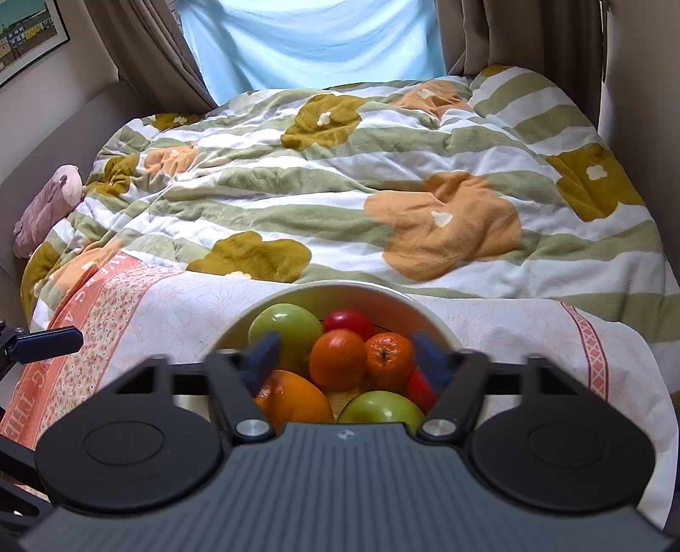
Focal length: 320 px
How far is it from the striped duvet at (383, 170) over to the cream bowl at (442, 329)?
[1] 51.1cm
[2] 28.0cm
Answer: 1
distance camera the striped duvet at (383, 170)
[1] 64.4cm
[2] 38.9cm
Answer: 1
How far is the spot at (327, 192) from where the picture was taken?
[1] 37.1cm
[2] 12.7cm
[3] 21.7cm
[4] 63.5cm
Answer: 4
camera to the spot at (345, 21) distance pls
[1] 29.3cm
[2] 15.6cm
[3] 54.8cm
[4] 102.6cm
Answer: 4
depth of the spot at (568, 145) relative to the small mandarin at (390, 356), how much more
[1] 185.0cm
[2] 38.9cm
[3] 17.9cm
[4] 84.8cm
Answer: 2
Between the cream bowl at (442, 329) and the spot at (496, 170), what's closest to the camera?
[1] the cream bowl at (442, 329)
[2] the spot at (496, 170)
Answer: 1
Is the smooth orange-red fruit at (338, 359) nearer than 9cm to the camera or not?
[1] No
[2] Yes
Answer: 1
